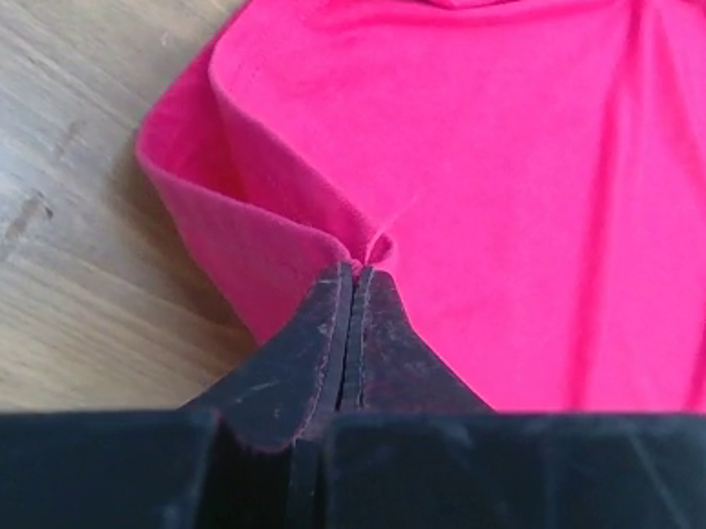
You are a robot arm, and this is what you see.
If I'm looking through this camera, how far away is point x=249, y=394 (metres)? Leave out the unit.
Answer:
0.084
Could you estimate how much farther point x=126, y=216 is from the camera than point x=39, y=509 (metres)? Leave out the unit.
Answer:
0.213
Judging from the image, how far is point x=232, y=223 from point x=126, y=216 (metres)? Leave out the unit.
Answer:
0.055
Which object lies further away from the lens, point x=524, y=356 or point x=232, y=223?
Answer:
point x=524, y=356
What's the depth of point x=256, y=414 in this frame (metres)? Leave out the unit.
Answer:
0.077
